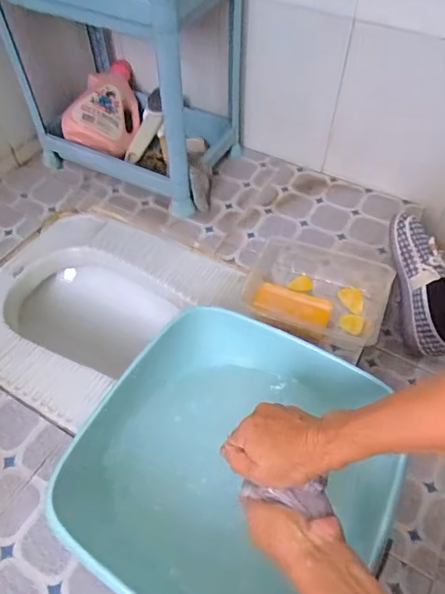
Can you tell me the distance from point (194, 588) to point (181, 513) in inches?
2.96

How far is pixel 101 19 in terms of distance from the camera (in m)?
0.643

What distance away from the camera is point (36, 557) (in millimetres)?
516

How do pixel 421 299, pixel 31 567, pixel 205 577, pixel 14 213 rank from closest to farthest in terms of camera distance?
pixel 205 577
pixel 31 567
pixel 421 299
pixel 14 213

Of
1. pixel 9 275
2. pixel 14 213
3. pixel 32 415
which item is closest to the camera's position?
pixel 32 415

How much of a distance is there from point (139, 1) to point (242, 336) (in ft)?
1.510

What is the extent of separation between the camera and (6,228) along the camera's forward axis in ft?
2.849

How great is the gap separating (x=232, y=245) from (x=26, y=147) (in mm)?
539

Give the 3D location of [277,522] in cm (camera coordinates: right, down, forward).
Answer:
(5.1, 20.6, 40.6)

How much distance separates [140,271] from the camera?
821 millimetres

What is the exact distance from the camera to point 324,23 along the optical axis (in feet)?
2.492

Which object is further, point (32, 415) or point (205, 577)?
point (32, 415)

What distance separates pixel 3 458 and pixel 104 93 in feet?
2.405

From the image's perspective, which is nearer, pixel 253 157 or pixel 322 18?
pixel 322 18

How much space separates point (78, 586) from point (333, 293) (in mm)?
540

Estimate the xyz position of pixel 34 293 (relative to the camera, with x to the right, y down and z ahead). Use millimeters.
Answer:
(-339, -7, 800)

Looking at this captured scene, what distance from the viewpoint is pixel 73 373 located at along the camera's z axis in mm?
666

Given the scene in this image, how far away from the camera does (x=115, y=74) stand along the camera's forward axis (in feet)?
3.216

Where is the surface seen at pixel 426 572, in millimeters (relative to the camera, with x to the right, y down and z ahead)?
(275, 372, 599)

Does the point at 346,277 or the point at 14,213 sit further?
the point at 14,213

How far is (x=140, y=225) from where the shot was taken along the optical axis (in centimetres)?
86.1

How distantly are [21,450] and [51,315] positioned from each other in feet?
0.899

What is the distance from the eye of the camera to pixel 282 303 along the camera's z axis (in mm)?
708
